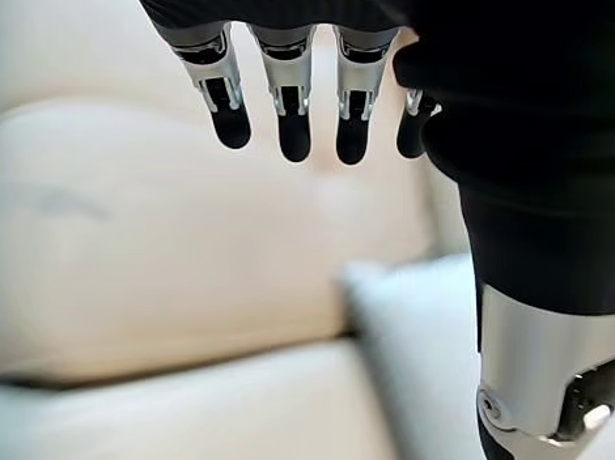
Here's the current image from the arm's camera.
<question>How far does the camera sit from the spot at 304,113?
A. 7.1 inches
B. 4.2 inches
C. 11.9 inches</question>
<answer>A. 7.1 inches</answer>
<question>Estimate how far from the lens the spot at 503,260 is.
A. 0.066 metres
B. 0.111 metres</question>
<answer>A. 0.066 metres</answer>
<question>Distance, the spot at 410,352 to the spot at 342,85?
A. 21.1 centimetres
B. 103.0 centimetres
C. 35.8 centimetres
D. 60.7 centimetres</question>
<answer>C. 35.8 centimetres</answer>
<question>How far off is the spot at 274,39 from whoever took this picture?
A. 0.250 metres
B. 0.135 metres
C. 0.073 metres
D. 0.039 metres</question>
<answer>B. 0.135 metres</answer>
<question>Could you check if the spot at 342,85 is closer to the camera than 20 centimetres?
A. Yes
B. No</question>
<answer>A. Yes</answer>
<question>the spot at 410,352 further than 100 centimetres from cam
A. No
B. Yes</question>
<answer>A. No</answer>
